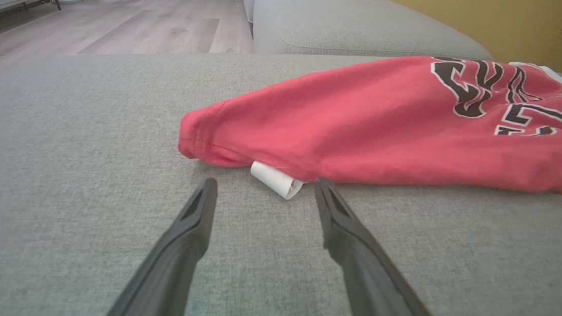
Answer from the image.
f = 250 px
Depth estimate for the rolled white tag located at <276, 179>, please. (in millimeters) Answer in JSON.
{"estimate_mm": 141}

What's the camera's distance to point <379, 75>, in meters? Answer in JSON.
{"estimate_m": 0.198}

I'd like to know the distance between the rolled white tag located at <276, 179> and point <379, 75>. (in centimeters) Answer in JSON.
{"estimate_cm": 12.4}

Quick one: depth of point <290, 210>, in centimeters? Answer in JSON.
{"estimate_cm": 13.9}

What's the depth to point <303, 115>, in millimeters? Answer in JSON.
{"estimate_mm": 164}

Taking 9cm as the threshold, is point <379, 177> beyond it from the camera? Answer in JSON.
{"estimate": true}

